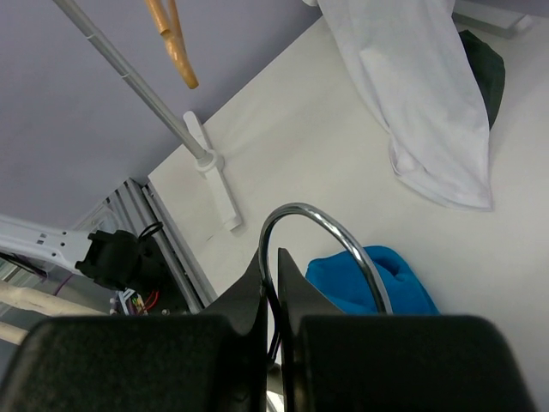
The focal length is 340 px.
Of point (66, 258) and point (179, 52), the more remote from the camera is point (66, 258).
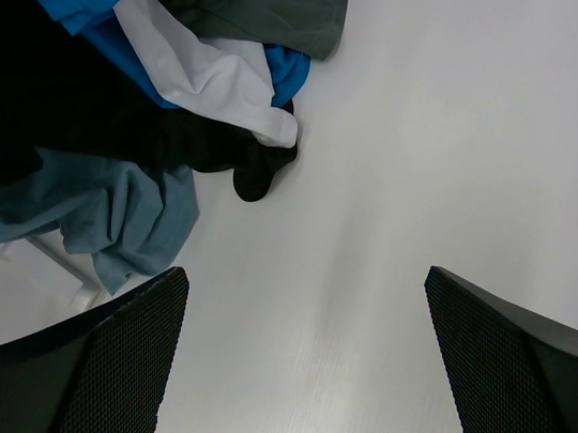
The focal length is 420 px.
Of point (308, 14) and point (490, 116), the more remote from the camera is point (308, 14).
